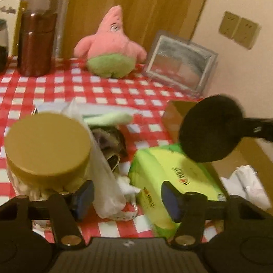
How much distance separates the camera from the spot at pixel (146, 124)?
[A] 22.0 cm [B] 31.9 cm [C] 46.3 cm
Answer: C
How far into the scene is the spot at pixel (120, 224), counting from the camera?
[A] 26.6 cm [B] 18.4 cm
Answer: A
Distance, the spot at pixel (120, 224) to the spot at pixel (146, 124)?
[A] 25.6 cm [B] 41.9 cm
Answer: A
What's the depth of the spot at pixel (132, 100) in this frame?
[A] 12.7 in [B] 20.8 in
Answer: B
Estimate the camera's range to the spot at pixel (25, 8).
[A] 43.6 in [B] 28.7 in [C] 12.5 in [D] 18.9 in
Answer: B
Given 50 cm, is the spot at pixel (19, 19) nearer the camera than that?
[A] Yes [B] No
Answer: B
